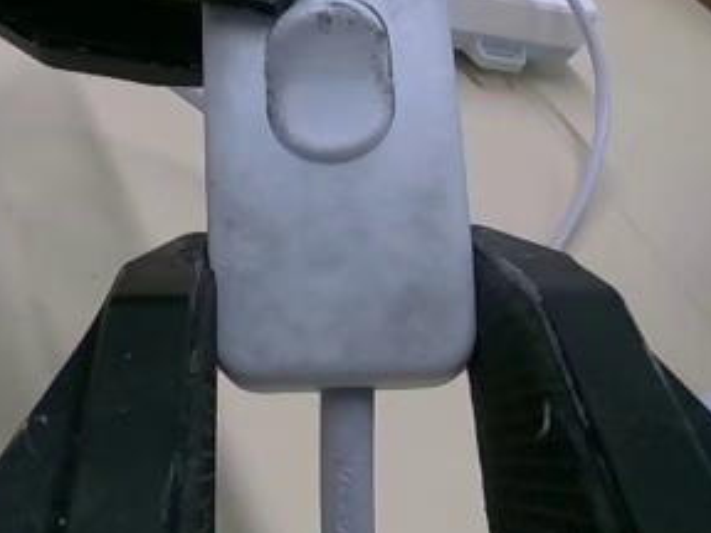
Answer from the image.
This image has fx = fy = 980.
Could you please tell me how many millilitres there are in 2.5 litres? 2500 millilitres
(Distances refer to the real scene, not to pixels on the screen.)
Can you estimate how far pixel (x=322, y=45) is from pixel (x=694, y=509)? 2.0 inches
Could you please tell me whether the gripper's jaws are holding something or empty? Holding something
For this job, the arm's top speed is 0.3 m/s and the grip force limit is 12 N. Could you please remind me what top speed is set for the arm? 0.3 m/s
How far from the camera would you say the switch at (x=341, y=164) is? 3.6 inches
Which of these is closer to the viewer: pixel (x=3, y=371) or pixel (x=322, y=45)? pixel (x=322, y=45)
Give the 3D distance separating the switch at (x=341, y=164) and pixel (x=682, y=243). 11.9 inches
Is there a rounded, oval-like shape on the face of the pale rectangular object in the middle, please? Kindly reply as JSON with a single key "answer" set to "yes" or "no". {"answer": "yes"}
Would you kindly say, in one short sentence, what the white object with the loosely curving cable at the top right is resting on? It is resting on a beige surface.
